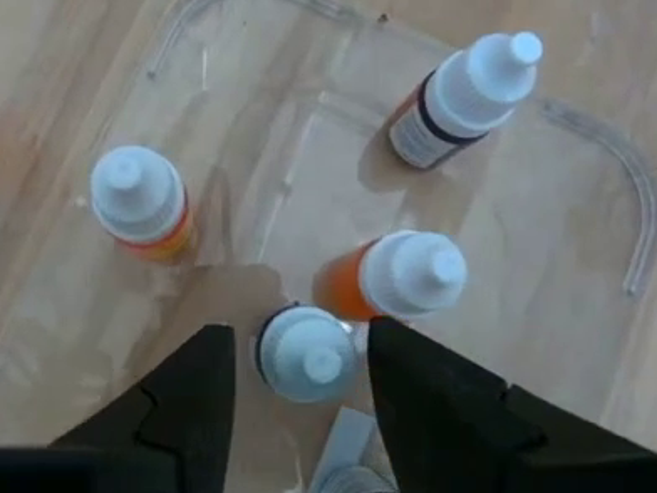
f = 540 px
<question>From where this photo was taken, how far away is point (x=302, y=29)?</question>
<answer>It's roughly 0.148 metres from the lens.</answer>
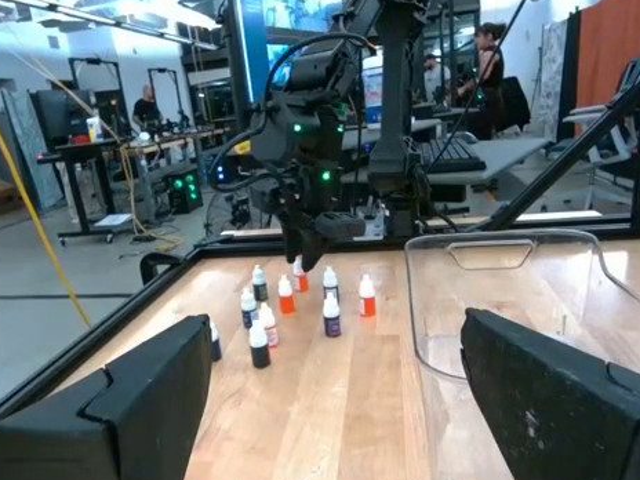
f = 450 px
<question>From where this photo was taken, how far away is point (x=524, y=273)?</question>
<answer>It's roughly 0.619 metres from the lens.</answer>
